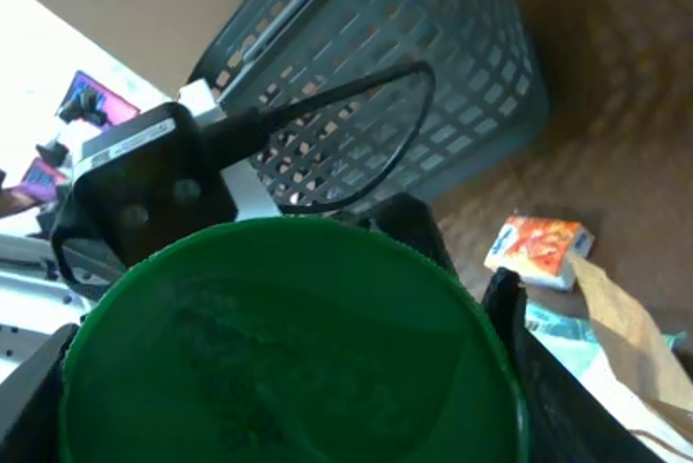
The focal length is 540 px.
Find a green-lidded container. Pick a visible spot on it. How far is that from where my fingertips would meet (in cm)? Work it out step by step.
Where the fingertips would meet: at (279, 360), depth ≈ 9.5 cm
Green-lidded container: at (288, 345), depth ≈ 7.9 cm
Forward = object depth - fingertip depth = 7.9 - 9.5 = -1.6 cm
Right of the fingertips ≈ 0.1 cm
Down from the fingertips ≈ -0.8 cm
Total distance = sqrt(forward^2 + right^2 + down^2) = sqrt((-1.6)^2 + 0.1^2 + (-0.8)^2) = 1.8 cm
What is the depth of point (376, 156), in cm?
57.5
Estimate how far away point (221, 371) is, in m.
0.078
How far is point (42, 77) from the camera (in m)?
2.936
